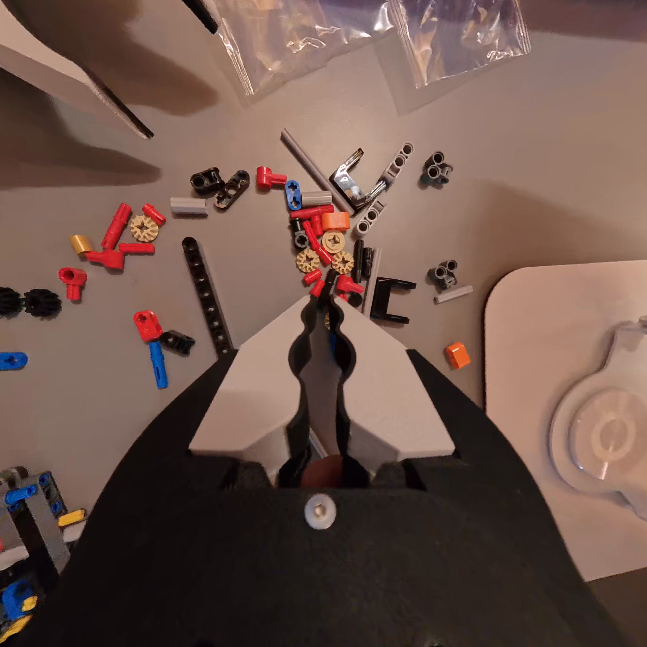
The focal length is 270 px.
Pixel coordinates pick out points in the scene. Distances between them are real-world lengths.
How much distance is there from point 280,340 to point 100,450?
0.130 m

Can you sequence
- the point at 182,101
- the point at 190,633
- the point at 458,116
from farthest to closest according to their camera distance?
the point at 458,116 → the point at 182,101 → the point at 190,633

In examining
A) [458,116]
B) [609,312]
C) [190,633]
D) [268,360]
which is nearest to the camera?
[190,633]

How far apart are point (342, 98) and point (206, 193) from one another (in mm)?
90

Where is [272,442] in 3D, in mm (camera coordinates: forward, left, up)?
(67, 13, -29)

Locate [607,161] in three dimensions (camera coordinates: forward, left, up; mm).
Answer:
(174, -182, 104)

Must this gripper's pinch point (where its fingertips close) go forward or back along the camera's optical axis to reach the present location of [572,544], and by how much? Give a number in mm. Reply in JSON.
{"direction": "forward", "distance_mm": 40}

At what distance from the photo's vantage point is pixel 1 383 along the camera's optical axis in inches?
5.33

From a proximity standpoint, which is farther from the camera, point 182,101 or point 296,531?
point 182,101

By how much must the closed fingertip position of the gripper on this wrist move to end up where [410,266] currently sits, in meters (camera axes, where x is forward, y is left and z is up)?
(0.010, -0.052, 0.019)

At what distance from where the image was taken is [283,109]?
14.4 centimetres

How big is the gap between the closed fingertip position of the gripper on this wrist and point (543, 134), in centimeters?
16.8

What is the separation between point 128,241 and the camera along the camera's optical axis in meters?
0.138

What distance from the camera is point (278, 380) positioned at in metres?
0.082

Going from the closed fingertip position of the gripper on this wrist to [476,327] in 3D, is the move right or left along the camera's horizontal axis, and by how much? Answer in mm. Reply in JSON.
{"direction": "right", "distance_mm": 97}

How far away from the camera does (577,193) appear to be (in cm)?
17.3

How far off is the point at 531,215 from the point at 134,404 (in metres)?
0.258

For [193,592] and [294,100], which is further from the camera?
[294,100]

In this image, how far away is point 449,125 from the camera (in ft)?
0.517

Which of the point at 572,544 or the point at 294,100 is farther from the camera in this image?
the point at 572,544

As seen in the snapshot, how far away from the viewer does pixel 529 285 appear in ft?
0.558

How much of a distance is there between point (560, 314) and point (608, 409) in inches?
2.74

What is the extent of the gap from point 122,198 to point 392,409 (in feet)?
0.525

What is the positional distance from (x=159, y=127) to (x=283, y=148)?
0.061m

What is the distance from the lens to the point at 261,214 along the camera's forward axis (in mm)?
147

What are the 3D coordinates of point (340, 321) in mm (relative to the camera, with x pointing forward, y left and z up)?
(112, -7, 1)

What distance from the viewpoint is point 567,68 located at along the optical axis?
16.4 centimetres
